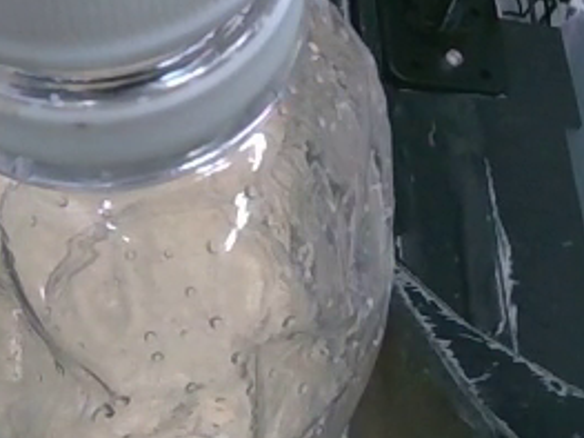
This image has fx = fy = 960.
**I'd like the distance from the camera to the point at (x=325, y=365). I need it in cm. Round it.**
10

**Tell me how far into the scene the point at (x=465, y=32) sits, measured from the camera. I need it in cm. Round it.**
53

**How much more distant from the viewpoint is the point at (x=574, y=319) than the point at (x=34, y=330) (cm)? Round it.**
40

